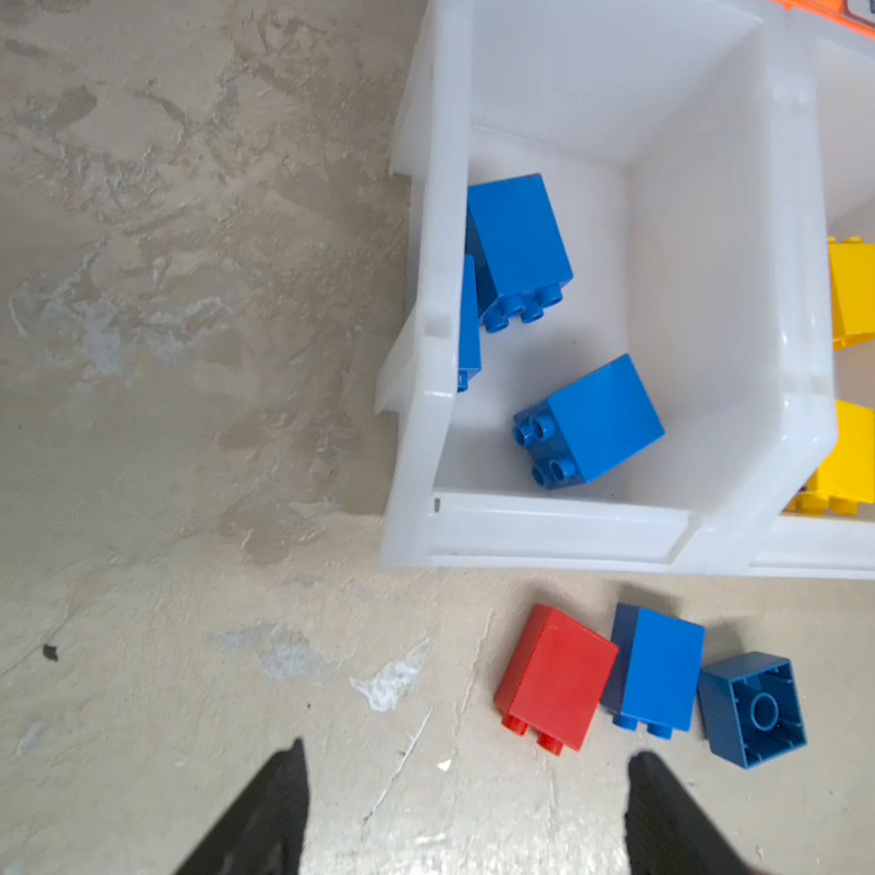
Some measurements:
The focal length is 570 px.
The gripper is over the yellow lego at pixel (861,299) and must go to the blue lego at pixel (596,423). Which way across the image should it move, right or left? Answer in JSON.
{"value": "left"}

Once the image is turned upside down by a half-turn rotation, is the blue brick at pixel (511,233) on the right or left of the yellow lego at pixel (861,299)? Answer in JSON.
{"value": "right"}

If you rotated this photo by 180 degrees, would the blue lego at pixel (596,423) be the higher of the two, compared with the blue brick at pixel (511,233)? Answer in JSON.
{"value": "yes"}

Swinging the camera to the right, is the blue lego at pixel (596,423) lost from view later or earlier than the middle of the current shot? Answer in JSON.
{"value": "later"}

